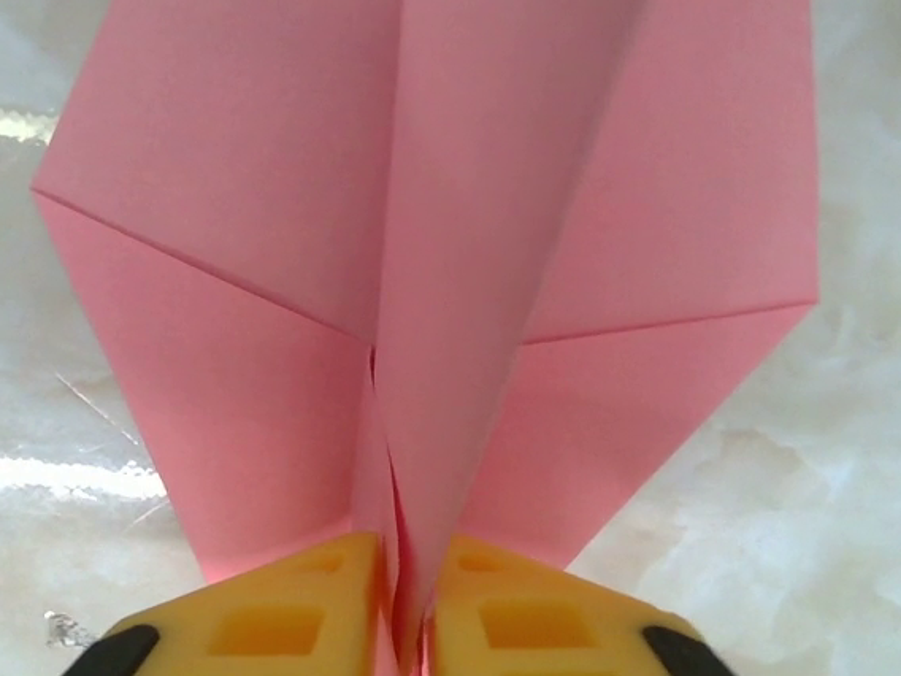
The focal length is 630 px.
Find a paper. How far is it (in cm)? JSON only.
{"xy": [429, 222], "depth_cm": 8.0}
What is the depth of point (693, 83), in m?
0.088
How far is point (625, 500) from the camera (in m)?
0.109
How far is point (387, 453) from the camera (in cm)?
8.6
